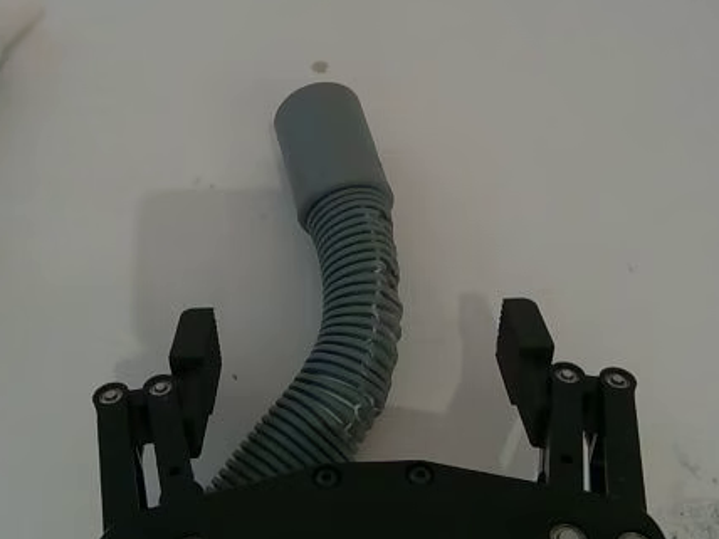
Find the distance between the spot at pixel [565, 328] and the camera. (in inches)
7.1 inches
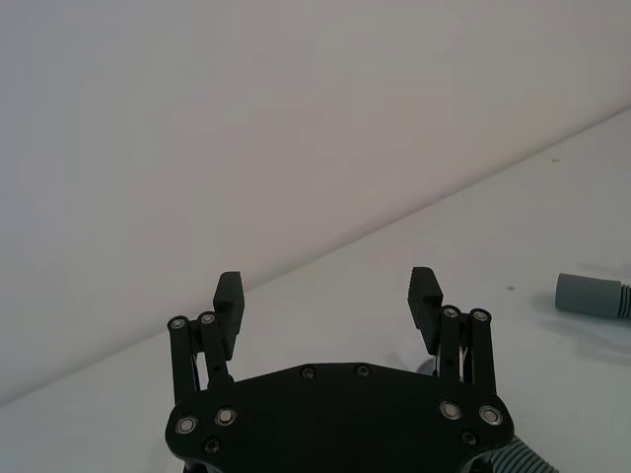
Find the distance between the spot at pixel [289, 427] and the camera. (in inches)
3.8 inches
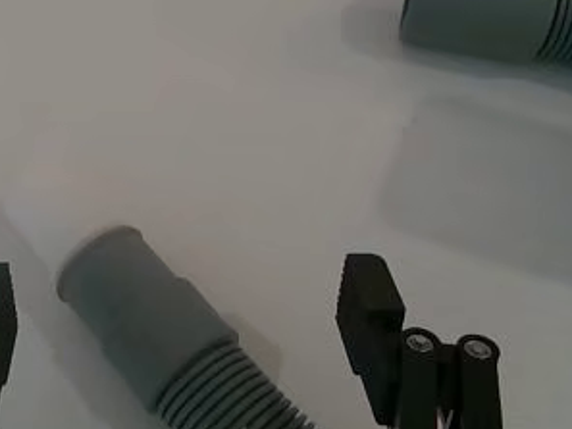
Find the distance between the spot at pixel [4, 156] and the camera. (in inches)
8.8 inches
